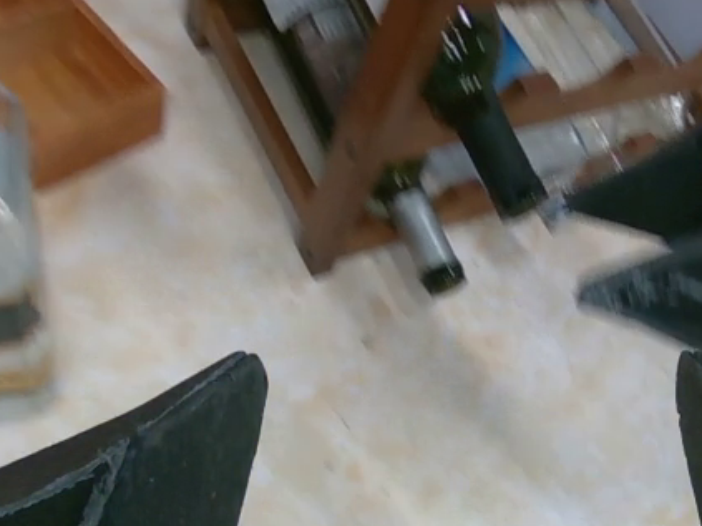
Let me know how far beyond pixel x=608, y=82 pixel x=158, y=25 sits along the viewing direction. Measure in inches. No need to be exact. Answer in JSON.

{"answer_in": 4}

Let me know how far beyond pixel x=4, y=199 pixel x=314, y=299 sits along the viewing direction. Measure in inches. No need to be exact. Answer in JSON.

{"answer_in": 9}

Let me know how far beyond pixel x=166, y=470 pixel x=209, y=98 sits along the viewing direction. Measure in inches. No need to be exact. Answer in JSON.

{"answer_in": 17}

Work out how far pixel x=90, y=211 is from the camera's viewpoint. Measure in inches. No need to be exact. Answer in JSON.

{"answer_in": 19}

